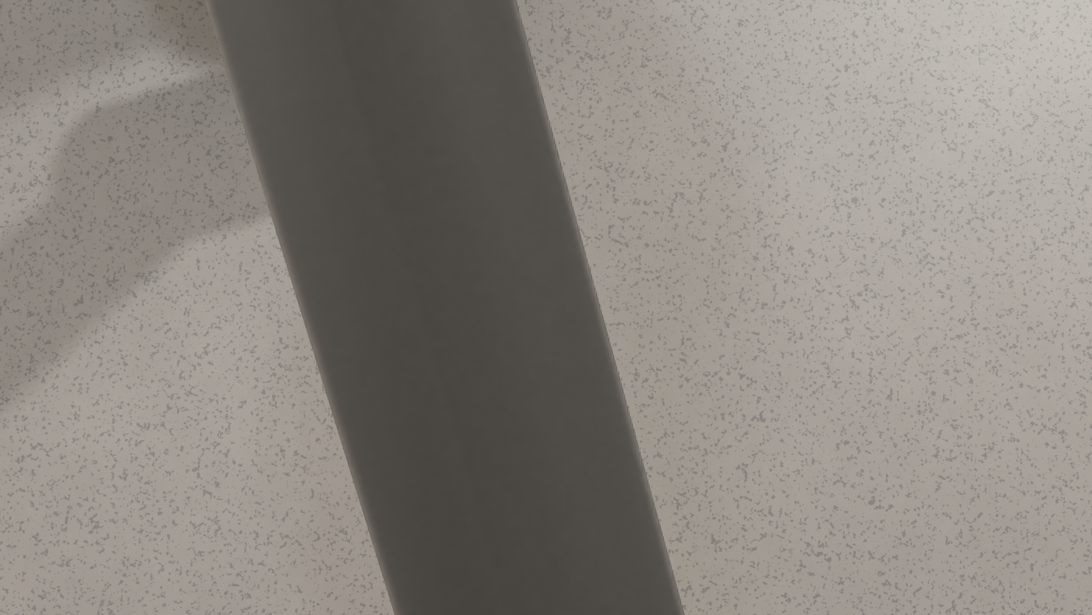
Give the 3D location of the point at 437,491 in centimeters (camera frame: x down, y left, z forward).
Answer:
(3.1, 1.8, 30.5)

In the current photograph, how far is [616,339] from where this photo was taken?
2.802 ft

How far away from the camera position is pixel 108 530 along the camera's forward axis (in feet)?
2.754

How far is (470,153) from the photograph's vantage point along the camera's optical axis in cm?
29.5

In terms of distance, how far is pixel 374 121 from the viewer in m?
0.291

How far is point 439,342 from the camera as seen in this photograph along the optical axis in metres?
0.298

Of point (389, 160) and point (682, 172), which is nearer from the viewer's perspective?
point (389, 160)

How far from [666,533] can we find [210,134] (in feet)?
0.933

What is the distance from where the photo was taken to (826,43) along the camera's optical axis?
877 mm

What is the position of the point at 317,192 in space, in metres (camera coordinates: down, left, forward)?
(-0.019, 0.037, 0.297)

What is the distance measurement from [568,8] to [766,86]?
102mm

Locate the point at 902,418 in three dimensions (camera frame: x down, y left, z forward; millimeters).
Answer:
(51, -165, 848)

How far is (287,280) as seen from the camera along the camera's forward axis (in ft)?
2.816

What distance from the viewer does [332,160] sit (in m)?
0.294

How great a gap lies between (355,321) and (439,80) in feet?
0.138

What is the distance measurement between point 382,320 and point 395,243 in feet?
0.044

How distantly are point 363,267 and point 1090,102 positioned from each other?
0.650 metres

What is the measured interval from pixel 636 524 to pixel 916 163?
1.908 ft

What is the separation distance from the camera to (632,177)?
0.866 m

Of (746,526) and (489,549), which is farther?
(746,526)

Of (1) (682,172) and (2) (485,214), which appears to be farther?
(1) (682,172)
